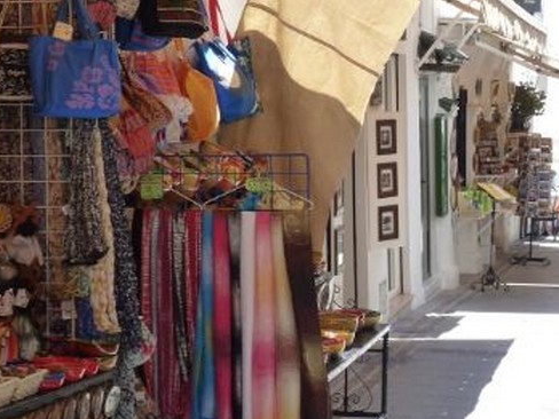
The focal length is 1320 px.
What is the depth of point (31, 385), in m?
4.312
